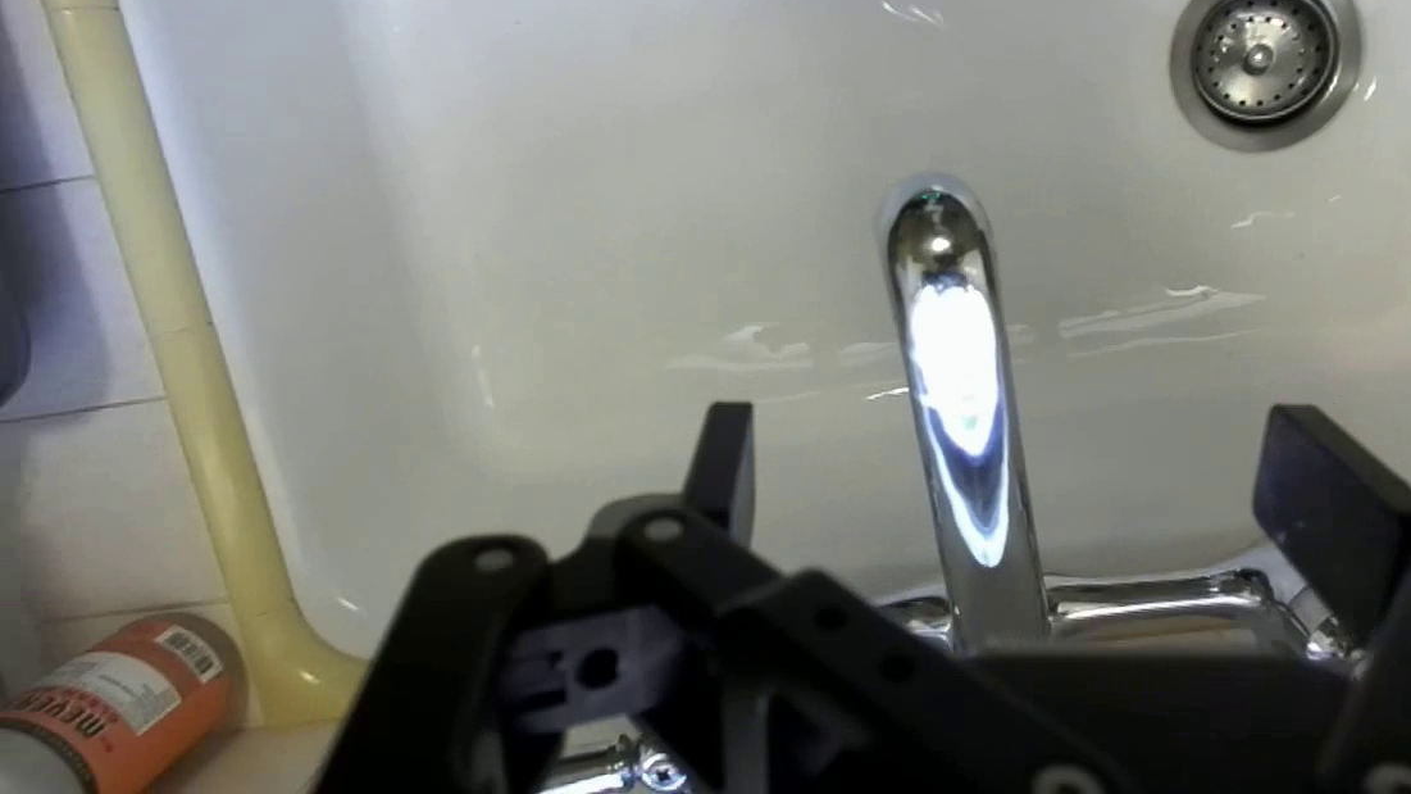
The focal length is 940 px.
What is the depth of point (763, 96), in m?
0.58
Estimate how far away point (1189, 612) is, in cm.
31.0
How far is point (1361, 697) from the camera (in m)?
0.08
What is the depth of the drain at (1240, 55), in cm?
54.8
